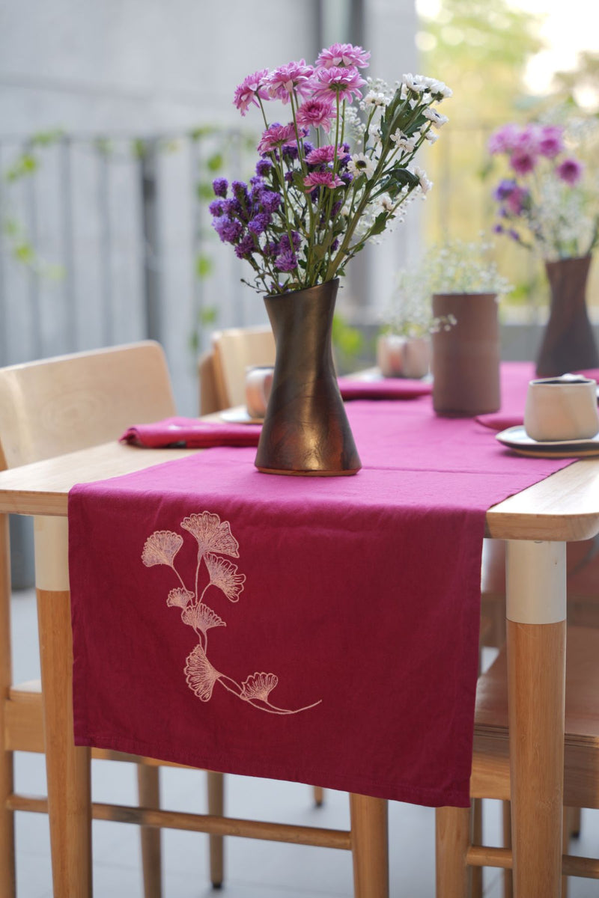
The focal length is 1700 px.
Between the bronze metal vase at (305, 391) and the flower bouquet at (318, 227), the one that would be longer end to end is the flower bouquet.
The bronze metal vase at (305, 391) lies at roughly 153 cm from the camera.
